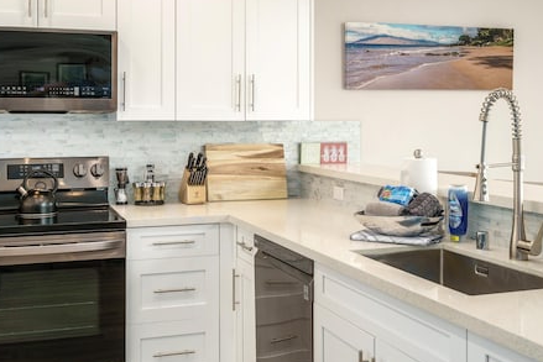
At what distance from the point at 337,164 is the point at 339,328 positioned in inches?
75.3

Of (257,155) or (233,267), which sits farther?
(257,155)

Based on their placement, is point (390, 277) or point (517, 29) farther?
point (517, 29)

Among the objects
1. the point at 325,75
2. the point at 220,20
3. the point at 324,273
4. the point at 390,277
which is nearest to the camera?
the point at 390,277

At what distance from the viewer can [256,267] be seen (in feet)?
9.72

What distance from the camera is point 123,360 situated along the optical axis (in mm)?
3148

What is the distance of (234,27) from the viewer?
11.6 ft

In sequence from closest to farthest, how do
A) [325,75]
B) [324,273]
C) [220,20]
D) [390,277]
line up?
[390,277], [324,273], [220,20], [325,75]

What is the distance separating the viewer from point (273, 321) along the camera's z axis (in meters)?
2.81

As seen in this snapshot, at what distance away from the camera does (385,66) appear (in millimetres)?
4283

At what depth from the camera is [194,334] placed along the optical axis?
3301 mm

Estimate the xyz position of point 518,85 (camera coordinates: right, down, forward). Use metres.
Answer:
(1.54, -0.59, 4.64)

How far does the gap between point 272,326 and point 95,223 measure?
0.85 m

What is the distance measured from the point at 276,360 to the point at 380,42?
7.07 feet

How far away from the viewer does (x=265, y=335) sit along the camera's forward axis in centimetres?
289

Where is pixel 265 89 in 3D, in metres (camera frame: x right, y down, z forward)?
(-0.03, -0.45, 3.62)

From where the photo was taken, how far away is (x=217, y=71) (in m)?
3.53

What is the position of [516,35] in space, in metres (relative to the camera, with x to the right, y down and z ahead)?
(1.51, -0.90, 4.62)

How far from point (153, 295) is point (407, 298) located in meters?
1.64

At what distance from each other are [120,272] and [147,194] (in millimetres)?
604

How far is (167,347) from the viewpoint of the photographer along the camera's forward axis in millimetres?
3270

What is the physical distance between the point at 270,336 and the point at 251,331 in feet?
0.81

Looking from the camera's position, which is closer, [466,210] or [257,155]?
[466,210]
